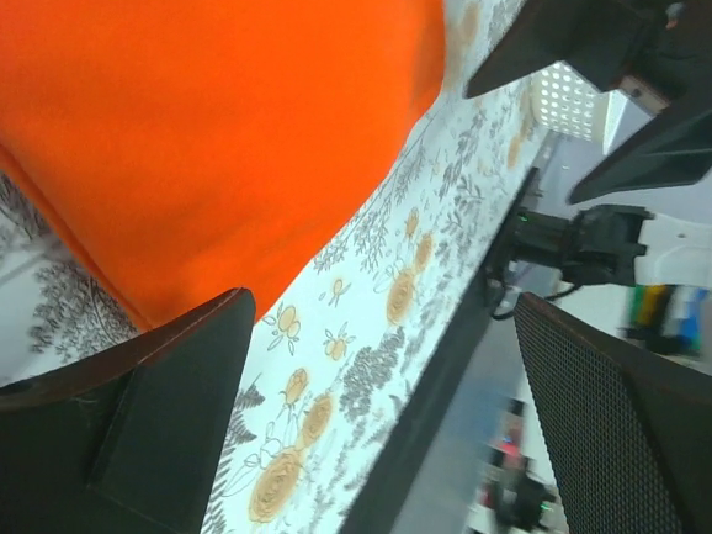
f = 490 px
How far away does the floral cloth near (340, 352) sit from the point where this was shot? In millimetres, please. A rough figure will do.
Roughly 291 mm.

fingers to the orange-red fabric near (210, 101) how far
In millimetres, please. A rough figure will do.
Roughly 83 mm.

how much to nudge the hand left or right for the floral cloth
In millimetres, please. A rough figure will do.
25 mm left.

